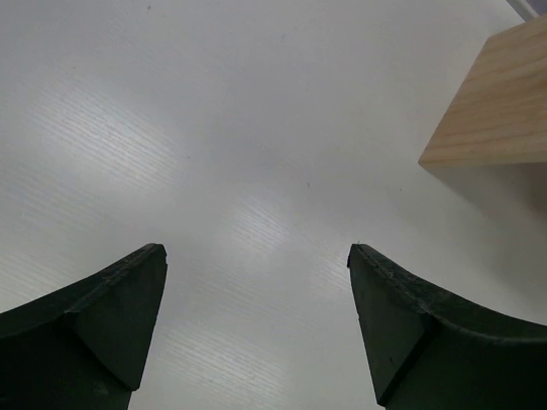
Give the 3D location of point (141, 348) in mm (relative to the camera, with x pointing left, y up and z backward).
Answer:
(42, -45, -124)

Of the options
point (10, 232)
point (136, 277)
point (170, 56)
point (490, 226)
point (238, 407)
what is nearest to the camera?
point (136, 277)

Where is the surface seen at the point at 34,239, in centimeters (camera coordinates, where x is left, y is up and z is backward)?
(20.5, -3.0, -33.6)

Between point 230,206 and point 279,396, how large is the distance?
212 millimetres

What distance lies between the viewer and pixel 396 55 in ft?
1.501

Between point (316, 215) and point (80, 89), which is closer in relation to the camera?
point (80, 89)

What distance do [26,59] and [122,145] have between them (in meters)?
0.103

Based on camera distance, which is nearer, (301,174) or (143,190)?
(143,190)

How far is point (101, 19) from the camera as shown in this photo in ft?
1.146

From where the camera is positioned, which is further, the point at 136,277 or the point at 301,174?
the point at 301,174

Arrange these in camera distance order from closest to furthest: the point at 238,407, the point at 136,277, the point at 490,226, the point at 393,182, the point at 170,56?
the point at 136,277 < the point at 170,56 < the point at 238,407 < the point at 393,182 < the point at 490,226

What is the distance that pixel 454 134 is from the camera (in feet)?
1.472

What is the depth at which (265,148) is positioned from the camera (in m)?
0.406

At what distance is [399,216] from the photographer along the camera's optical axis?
0.466m

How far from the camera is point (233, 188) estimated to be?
0.396 metres

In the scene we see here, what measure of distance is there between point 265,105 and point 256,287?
0.188 metres

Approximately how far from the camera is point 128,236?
36.3 cm

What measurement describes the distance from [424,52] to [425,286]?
450mm

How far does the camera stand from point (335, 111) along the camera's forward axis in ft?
1.419

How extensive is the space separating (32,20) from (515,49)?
49.2 cm

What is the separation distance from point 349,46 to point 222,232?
24.7 cm

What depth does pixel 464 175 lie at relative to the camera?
0.499m

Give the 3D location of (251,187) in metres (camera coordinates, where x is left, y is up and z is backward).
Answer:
(0.022, 0.017, -0.402)
